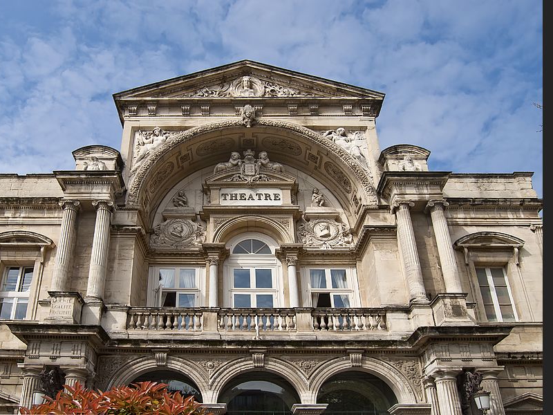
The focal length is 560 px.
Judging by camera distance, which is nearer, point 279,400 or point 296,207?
point 279,400

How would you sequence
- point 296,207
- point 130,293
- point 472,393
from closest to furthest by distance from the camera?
1. point 472,393
2. point 130,293
3. point 296,207

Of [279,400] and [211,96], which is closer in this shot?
[279,400]

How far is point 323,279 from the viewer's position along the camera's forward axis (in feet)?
66.8

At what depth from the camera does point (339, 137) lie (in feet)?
70.6

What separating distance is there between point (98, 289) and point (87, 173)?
4.07 metres

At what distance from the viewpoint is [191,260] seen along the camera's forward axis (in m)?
20.4

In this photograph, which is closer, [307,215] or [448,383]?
[448,383]

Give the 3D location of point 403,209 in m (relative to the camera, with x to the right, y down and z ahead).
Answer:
(4.18, 0.08, 18.60)

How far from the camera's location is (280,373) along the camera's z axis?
16.1 m

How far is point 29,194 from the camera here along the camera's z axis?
20177 millimetres

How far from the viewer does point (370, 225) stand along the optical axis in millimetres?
18863

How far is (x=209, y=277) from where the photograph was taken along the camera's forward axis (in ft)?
64.9

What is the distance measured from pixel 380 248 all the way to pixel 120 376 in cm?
896

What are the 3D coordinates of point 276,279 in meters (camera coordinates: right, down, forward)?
(0.01, 2.57, 20.28)

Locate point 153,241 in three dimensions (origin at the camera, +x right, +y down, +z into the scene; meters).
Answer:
(-4.53, 1.26, 20.74)

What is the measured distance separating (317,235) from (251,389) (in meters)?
6.43

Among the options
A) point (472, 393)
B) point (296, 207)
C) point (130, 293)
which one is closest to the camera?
point (472, 393)

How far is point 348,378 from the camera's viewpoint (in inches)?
688

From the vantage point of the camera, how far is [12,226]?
19286 mm

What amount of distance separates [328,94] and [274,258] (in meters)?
6.96

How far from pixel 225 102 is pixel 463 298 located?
11448 millimetres

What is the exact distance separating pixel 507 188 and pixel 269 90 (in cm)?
983
